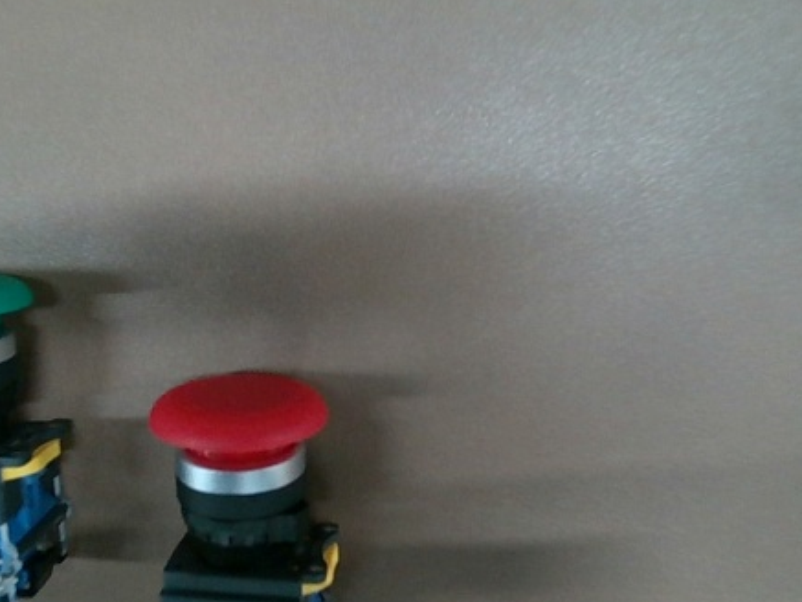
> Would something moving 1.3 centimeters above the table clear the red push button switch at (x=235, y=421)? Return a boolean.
false
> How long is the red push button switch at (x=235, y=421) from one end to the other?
~3.8 centimeters
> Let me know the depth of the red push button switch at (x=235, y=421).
~15.2 centimeters
